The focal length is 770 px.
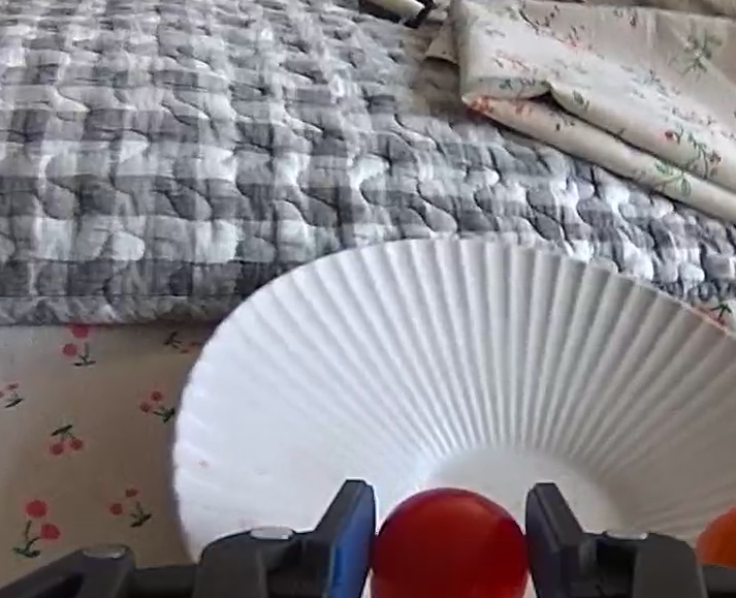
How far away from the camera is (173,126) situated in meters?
0.30

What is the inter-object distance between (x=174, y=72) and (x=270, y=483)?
0.20 m

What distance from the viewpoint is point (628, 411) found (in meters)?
0.26

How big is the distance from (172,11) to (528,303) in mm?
262

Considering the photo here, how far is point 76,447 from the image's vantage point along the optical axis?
9.06 inches

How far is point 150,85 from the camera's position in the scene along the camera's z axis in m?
0.32

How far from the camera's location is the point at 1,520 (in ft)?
0.67

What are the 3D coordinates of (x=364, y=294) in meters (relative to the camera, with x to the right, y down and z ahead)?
(-0.001, -0.001, 0.266)

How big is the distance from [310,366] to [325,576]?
14.0 centimetres

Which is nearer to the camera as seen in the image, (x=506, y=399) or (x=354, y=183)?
(x=506, y=399)

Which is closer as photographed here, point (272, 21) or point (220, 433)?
point (220, 433)

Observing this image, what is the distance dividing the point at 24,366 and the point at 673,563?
0.755ft

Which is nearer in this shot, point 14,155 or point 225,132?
point 14,155

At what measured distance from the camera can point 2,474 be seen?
0.710 ft

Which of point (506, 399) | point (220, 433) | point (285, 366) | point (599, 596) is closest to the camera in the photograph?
point (599, 596)

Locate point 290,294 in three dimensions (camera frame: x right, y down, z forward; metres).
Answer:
(-0.025, -0.001, 0.251)

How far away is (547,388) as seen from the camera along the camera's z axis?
10.65 inches

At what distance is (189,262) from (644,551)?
217mm

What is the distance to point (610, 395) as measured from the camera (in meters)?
0.27

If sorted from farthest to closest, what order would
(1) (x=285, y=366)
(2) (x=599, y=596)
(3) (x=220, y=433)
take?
1. (1) (x=285, y=366)
2. (3) (x=220, y=433)
3. (2) (x=599, y=596)

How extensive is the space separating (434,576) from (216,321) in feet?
0.56

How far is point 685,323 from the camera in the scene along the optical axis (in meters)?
0.28

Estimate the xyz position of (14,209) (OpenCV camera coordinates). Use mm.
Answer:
(-133, -34, 266)
